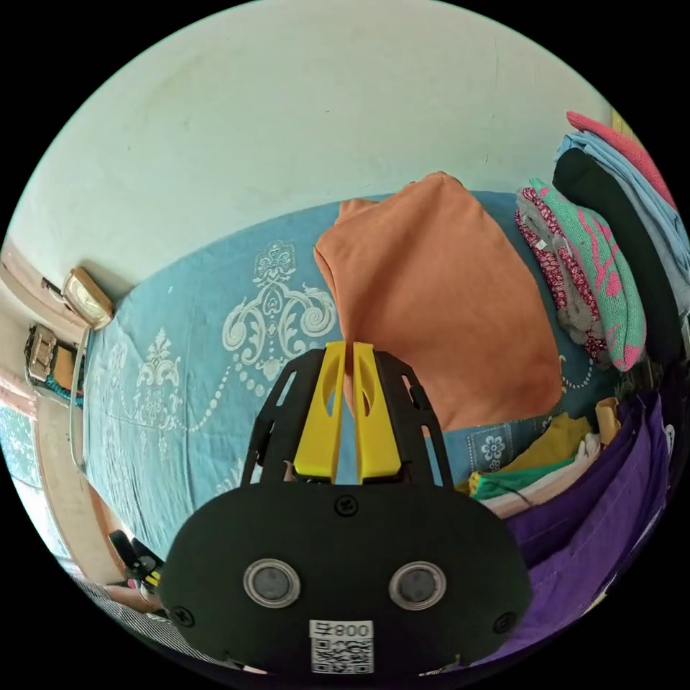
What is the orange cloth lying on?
A blue patterned bedsheet
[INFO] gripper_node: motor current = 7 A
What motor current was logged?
The logged motor current was 7 A.
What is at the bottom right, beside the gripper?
Purple fabric
Depth estimate for the point at x=171, y=401, please. Use a full sentence.
In this image, the depth of the point at x=171, y=401 is roughly 42.1 centimetres.
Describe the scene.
A gripper with yellow fingers reaches over a bed beside a pale wall. An orange garment lies on the blue patterned sheet, with piles of folded clothes to the right. Part of a bright window shows at the far left.
